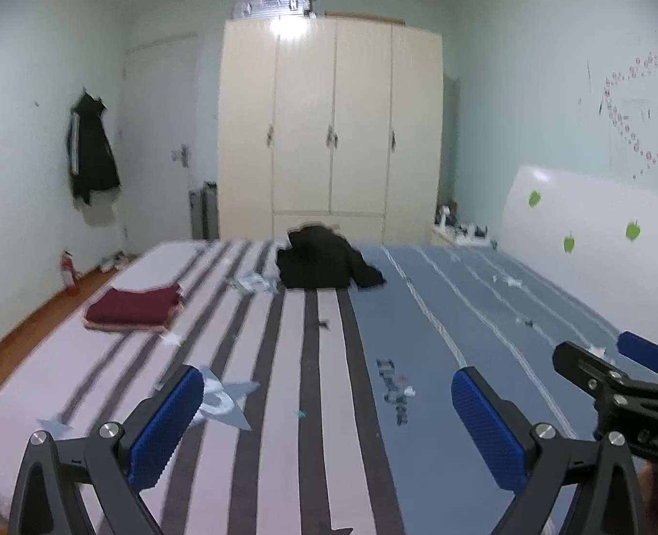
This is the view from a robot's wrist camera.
How much deeper does the cream wardrobe at (331, 126) sit in the image than the folded maroon garment at (134, 306)?
Answer: 114 cm
How much depth separates the crumpled black garment at (325, 261) from the black jacket at (90, 150)?
Answer: 65 cm
What's the camera depth reading for the striped bed at (288, 397)?
Answer: 53 cm
What depth does the camera see the surface at (422, 279) at?
Answer: 109 cm
Is the surface at (179, 265) set back farther from the camera than the surface at (329, 188)? Return a boolean.
Answer: False
At what distance from the camera does the surface at (407, 34) appear?
Answer: 162 cm
Between the black jacket at (90, 150) and the surface at (138, 95), how far is it?
Answer: 76 cm
